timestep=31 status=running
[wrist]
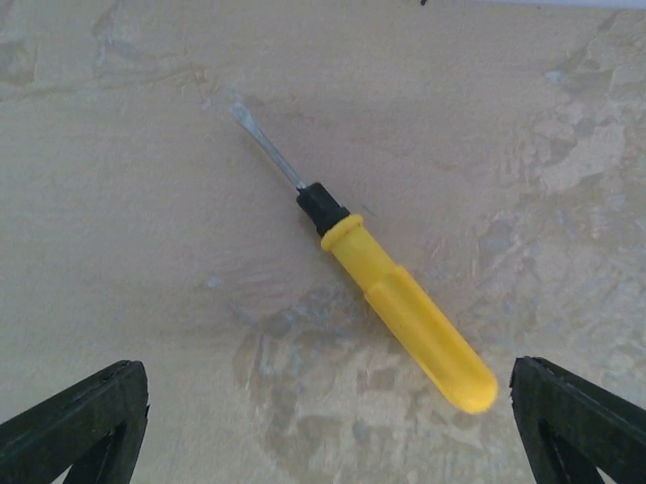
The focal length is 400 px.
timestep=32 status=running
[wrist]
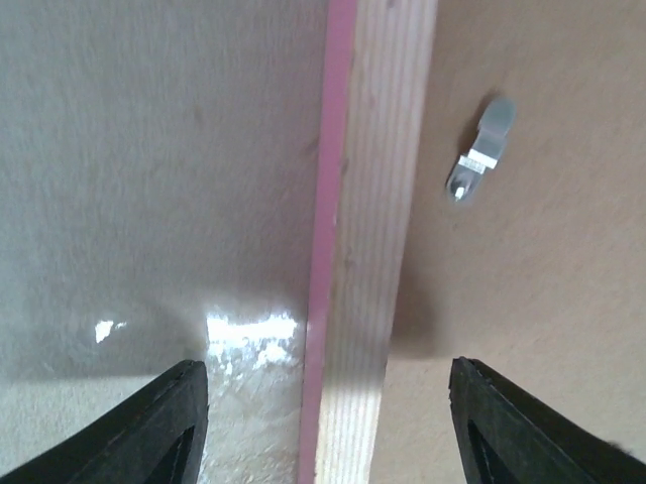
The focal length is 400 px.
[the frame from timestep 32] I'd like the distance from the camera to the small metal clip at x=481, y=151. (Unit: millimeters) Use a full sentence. Along the camera's viewing axis, the small metal clip at x=481, y=151 is 98mm out.
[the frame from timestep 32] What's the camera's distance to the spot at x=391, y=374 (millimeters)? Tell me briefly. The spot at x=391, y=374 appears at a camera distance of 117mm.
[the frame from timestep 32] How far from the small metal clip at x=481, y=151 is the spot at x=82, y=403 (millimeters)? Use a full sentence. The distance of the spot at x=82, y=403 from the small metal clip at x=481, y=151 is about 119mm.
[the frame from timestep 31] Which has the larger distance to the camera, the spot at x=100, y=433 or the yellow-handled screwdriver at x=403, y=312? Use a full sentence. Comparing the spot at x=100, y=433 with the yellow-handled screwdriver at x=403, y=312, the object at greater depth is the yellow-handled screwdriver at x=403, y=312.
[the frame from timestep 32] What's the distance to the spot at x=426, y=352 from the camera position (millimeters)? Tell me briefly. The spot at x=426, y=352 is at a depth of 117mm.
